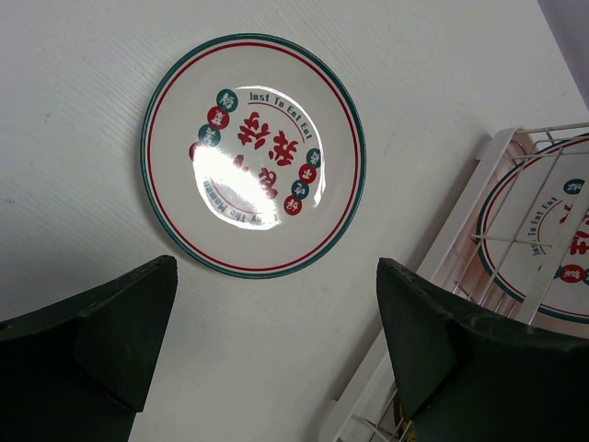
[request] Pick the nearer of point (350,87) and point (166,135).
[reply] point (166,135)
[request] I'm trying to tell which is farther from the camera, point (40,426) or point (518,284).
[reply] point (518,284)
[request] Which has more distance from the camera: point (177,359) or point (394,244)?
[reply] point (394,244)
